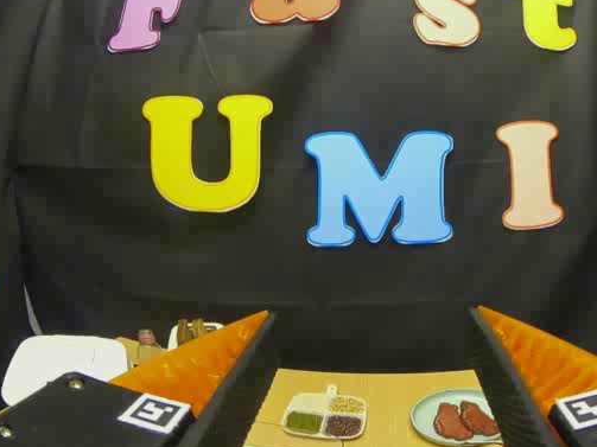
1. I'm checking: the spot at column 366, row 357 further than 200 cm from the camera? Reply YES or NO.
NO.
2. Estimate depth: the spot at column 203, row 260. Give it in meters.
0.917 m.
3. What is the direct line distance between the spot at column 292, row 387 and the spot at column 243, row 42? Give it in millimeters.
924 mm.
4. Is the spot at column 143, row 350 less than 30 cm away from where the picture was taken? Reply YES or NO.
NO.
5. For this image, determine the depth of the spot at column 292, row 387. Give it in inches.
31.5 in.
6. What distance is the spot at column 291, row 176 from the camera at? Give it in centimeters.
87.4 cm.
